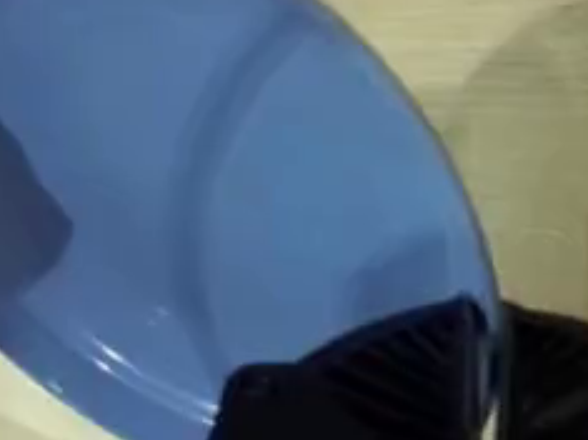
Between the spot at (x=98, y=28) and the spot at (x=551, y=103), what's closest to the camera?
The spot at (x=98, y=28).

camera to the plate at (x=186, y=181) distance pls
Report lengths in millimetres.
237 mm.

What's the range from the camera to the spot at (x=424, y=26) in millimetres?
401 mm.

Could you estimate how far the spot at (x=371, y=191) is from the camera in millimetres?
209 mm.

how far away is the spot at (x=266, y=216) from the camera in this shot
Report lengths in millimetres.
231 mm.

Quick one: depth of the spot at (x=151, y=401) in millimetres?
283 mm.

Estimate depth: the spot at (x=83, y=223). Report lengths in millimetres.
264 mm.

